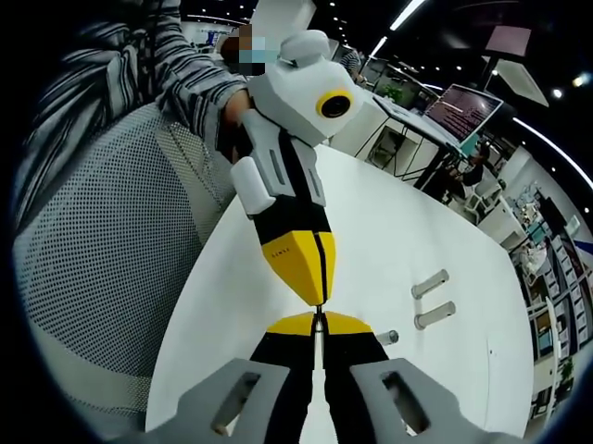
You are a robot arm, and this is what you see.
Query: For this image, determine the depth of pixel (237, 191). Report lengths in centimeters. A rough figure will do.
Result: 10
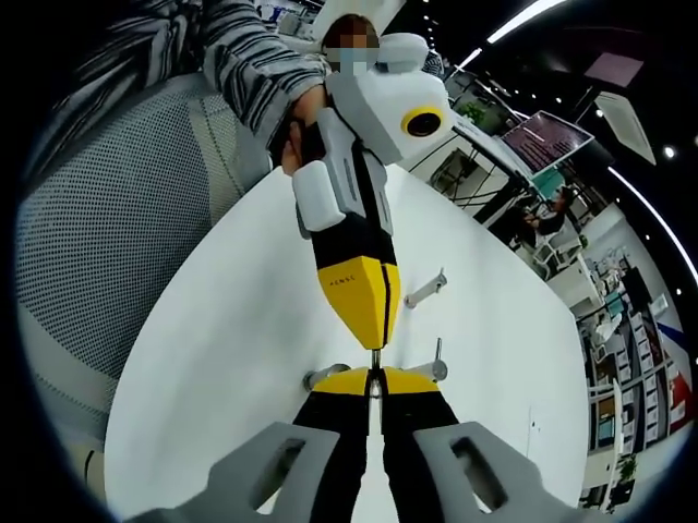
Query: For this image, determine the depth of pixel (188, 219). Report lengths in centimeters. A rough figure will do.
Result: 21
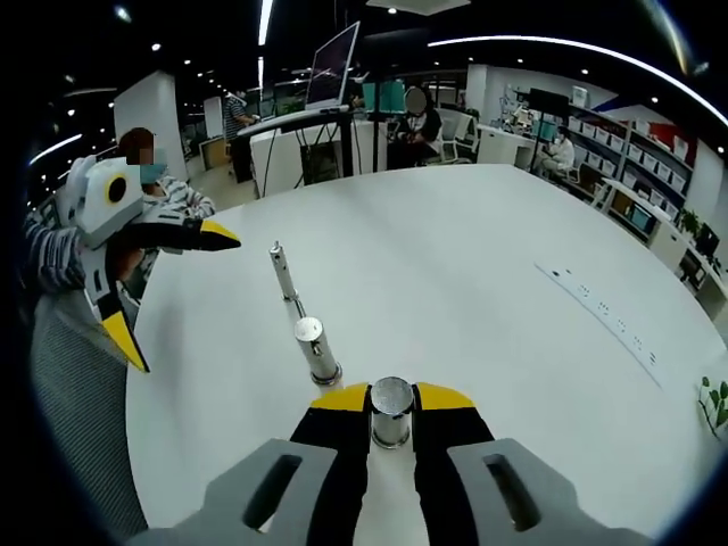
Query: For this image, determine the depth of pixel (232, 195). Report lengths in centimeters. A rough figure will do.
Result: 249
